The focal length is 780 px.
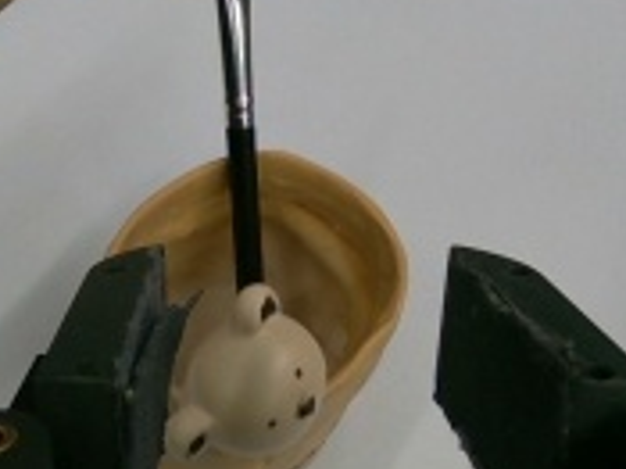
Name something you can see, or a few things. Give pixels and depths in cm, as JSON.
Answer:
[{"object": "black-handled brush", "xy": [234, 48], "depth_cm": 18.5}, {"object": "cup", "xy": [359, 270], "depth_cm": 20.9}]

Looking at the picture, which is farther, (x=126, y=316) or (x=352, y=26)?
(x=352, y=26)

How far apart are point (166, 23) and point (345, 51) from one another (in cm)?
7.8

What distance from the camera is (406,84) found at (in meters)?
0.337

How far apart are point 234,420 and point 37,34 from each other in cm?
22.7

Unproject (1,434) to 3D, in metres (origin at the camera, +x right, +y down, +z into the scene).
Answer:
(-0.028, 0.018, 0.067)

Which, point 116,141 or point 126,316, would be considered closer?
point 126,316

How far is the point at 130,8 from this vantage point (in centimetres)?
33.0

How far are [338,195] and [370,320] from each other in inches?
1.31

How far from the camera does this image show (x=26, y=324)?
243 mm

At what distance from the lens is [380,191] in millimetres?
303

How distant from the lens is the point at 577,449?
76mm

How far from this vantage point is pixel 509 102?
344mm

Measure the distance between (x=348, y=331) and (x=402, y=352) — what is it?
0.061m

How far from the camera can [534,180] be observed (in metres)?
0.322

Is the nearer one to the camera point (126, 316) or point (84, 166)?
point (126, 316)

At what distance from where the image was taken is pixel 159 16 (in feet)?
1.085

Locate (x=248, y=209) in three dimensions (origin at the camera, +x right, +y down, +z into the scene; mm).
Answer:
(-16, -6, 186)
